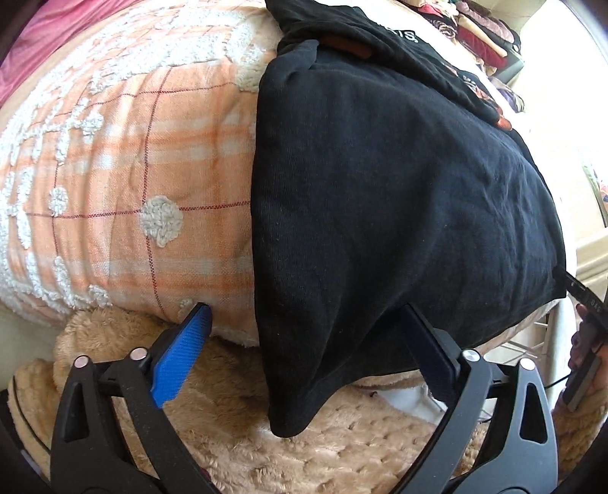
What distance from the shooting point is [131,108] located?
0.096 m

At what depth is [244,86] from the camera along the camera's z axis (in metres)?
0.115

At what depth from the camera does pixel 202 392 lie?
100mm

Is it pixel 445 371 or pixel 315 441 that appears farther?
pixel 315 441

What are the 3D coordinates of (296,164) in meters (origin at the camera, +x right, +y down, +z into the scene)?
(-0.003, -0.031, 0.090)

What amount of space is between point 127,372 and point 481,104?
0.373 m

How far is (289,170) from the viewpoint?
8.9 centimetres

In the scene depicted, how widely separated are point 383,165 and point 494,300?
13.5cm

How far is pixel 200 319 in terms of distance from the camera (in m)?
0.099

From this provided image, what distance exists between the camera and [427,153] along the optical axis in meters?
0.115

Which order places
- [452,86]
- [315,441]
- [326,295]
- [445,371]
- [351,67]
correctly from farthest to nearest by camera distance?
1. [452,86]
2. [351,67]
3. [315,441]
4. [326,295]
5. [445,371]

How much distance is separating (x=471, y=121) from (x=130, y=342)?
1.044ft

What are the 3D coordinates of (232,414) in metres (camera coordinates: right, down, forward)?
(-0.039, 0.095, 0.099)

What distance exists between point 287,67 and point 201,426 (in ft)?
0.616

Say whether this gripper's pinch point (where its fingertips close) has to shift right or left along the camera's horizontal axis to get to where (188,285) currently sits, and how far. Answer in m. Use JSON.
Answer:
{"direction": "left", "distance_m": 0.057}

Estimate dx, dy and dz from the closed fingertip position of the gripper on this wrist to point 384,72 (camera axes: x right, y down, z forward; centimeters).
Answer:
(6.8, -17.7, 1.8)

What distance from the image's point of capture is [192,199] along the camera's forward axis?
0.104 m

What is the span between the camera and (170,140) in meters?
0.102

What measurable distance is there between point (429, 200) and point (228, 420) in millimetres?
163

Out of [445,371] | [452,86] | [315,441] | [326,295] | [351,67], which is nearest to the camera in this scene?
[445,371]

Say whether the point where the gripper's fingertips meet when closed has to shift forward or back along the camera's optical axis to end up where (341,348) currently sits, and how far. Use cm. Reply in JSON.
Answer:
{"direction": "back", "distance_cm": 3.3}

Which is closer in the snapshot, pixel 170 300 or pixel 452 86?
pixel 170 300

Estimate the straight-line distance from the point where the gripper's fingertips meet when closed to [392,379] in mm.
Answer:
113

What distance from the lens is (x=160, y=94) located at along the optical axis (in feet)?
0.336

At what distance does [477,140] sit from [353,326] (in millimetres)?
173

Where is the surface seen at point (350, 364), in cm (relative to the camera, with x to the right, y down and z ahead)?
(2.4, 6.3, 10.7)

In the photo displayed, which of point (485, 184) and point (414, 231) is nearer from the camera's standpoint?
point (414, 231)
